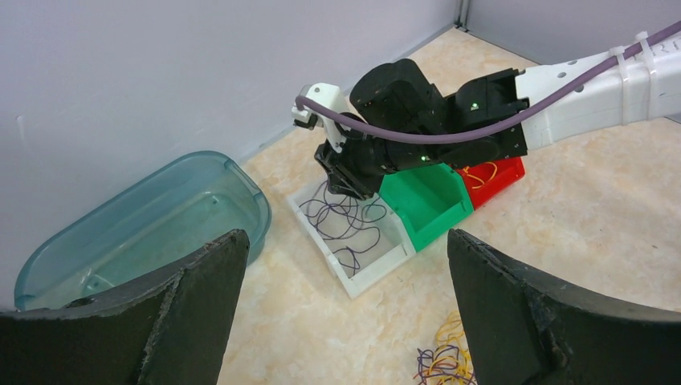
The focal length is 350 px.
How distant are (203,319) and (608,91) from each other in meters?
0.328

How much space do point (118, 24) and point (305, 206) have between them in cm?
36.4

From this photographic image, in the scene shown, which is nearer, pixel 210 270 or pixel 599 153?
pixel 210 270

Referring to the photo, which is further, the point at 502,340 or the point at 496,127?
the point at 496,127

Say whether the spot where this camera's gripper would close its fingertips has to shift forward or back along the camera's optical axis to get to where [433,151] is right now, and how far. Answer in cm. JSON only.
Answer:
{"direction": "forward", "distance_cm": 20.2}

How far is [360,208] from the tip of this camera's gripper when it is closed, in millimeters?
461

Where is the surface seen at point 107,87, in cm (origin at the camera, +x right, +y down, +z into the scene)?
(-34.7, -15.3, 49.8)

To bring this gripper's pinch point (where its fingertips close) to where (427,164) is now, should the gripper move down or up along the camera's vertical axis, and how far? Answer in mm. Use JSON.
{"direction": "up", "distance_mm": 49}

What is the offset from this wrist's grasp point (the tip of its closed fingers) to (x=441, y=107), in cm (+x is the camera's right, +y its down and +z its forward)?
(9.3, -10.2, 18.9)

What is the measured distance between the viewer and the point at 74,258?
1.903 ft

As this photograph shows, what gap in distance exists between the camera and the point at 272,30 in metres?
0.614

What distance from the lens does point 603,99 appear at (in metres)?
0.280

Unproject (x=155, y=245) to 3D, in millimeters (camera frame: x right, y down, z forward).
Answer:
(-342, 96, 617)

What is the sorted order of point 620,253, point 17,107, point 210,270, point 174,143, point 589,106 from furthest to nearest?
point 174,143 → point 620,253 → point 17,107 → point 589,106 → point 210,270

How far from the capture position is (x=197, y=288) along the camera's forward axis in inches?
3.93

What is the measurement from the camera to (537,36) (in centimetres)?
82.9

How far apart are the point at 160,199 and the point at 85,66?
25.4 centimetres

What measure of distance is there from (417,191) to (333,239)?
173 millimetres

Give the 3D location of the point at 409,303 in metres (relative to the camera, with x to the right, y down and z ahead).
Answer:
(0.093, 0.165, 0.513)

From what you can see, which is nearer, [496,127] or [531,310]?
[531,310]

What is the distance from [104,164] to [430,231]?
534mm

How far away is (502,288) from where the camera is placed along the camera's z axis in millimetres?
96

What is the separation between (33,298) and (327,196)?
0.493m

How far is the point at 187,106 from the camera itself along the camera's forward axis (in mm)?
596

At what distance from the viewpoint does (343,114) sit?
380 millimetres

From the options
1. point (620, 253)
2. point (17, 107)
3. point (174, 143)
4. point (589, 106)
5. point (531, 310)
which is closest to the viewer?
point (531, 310)

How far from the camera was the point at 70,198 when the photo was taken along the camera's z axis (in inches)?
21.95
